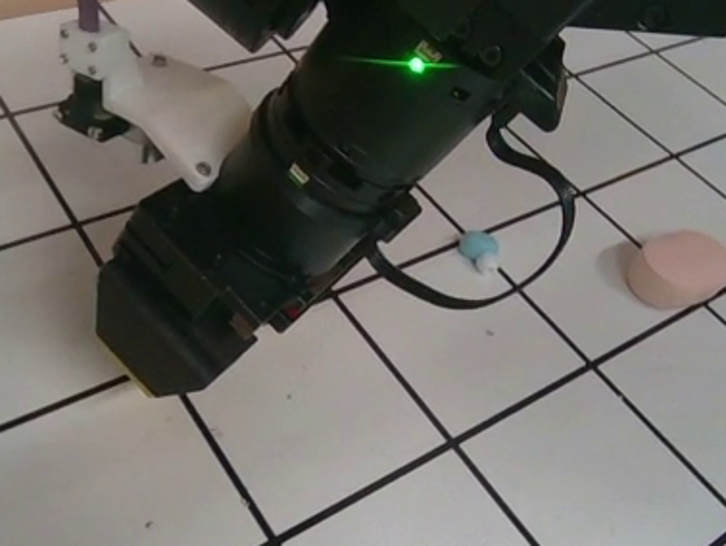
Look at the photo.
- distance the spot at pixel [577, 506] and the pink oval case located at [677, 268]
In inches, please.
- about 6.4 in
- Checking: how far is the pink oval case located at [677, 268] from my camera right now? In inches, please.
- about 17.6 in
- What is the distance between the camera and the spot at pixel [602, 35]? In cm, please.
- about 66.4 cm
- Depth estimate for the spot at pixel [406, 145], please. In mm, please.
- about 229 mm
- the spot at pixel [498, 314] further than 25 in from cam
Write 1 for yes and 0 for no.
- 0
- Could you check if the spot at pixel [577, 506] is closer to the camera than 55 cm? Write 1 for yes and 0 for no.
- 1
